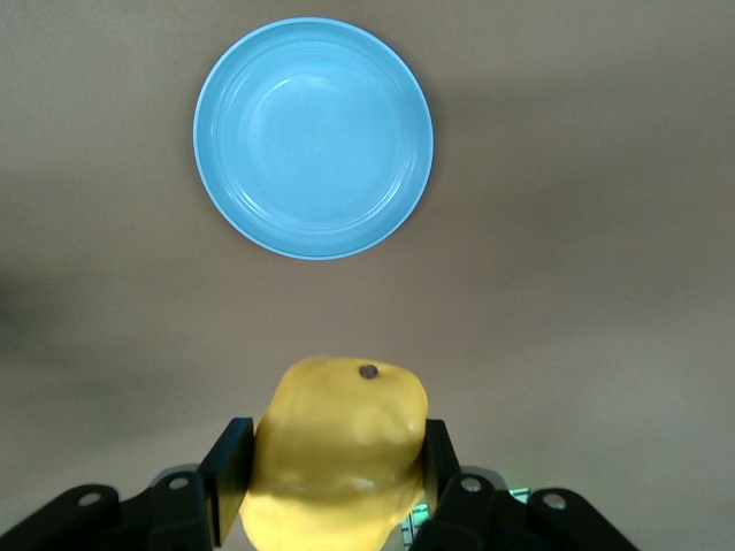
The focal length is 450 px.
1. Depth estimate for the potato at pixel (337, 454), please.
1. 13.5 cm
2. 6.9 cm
1.
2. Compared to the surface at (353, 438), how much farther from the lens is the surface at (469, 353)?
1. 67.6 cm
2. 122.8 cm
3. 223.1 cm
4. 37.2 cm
4.
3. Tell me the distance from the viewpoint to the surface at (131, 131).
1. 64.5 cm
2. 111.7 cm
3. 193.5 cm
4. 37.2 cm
4.
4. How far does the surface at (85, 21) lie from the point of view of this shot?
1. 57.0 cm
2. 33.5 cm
2.
